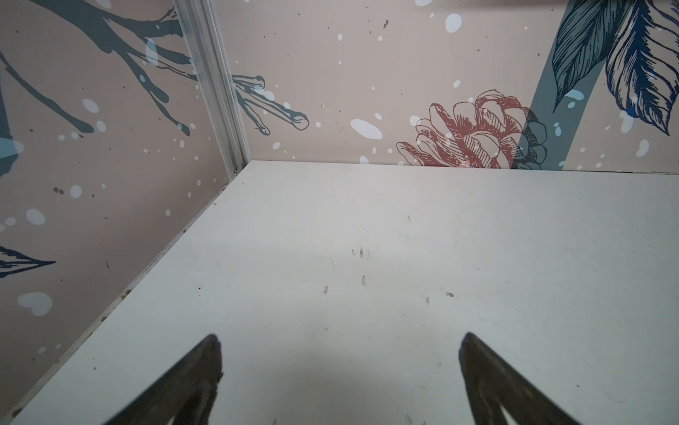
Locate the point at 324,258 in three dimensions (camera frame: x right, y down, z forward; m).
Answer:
(-0.015, 0.054, 0.273)

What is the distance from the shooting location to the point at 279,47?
407mm

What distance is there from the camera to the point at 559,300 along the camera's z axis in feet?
0.73

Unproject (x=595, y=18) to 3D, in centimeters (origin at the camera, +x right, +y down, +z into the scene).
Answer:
(37.1, -25.3, 34.1)

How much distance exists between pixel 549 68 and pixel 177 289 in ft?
1.95

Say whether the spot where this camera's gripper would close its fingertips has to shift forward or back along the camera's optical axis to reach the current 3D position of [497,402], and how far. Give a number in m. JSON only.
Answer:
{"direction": "back", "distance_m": 0.021}

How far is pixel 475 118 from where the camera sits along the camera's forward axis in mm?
427

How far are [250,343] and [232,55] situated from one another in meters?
0.43

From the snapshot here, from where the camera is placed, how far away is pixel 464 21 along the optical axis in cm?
36.1

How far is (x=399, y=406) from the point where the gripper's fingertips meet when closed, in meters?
0.12

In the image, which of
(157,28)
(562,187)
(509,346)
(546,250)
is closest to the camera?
(509,346)

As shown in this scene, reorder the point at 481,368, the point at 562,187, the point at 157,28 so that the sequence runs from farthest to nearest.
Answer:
the point at 562,187, the point at 157,28, the point at 481,368

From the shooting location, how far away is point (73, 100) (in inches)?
9.70

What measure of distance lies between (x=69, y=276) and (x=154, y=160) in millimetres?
160

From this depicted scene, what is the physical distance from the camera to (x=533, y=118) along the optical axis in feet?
1.36

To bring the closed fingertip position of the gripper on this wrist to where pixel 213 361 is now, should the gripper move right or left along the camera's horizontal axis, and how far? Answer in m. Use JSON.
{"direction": "left", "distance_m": 0.046}

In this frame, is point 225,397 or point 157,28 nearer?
point 225,397

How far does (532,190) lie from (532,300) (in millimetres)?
210

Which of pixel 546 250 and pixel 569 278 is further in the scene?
pixel 546 250

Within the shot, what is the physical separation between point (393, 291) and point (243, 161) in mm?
417

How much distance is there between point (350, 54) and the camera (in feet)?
1.31

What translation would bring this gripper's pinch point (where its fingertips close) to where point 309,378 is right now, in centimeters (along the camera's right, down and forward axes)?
(-2.1, 7.0, 8.6)

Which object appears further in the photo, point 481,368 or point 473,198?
point 473,198

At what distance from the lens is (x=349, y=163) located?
1.637ft

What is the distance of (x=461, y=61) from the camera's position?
0.39 metres

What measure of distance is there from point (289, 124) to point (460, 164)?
34.8cm

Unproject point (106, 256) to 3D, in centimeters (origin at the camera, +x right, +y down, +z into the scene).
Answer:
(-27.6, 5.5, 28.4)
